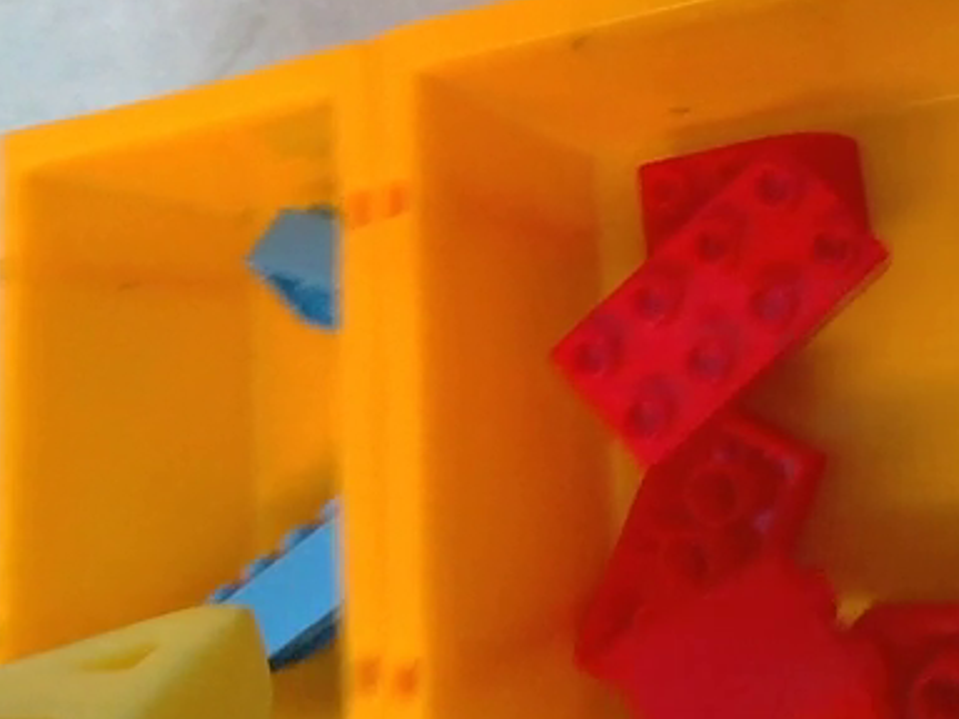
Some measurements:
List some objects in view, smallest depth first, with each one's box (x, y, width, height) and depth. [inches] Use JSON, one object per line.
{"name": "red toy brick", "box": [552, 155, 335, 309], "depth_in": 7.5}
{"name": "red toy brick", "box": [577, 409, 247, 265], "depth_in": 7.9}
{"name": "red toy brick", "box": [637, 132, 232, 120], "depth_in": 8.8}
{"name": "blue toy brick", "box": [210, 507, 132, 162], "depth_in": 9.7}
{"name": "blue toy brick", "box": [247, 210, 93, 120], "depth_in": 10.0}

